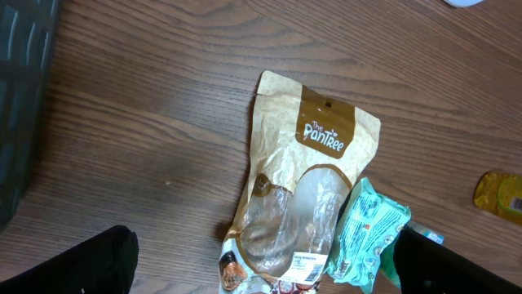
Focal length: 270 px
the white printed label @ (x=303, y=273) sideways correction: 4.4 centimetres right
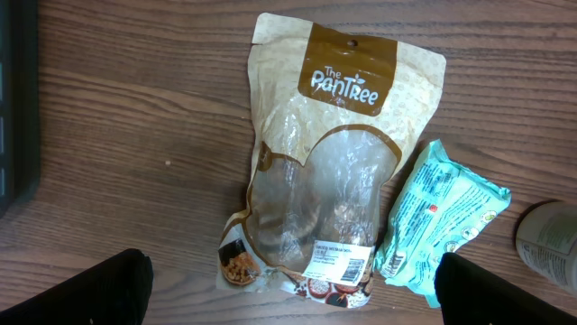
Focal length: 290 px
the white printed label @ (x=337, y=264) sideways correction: 3.8 centimetres right
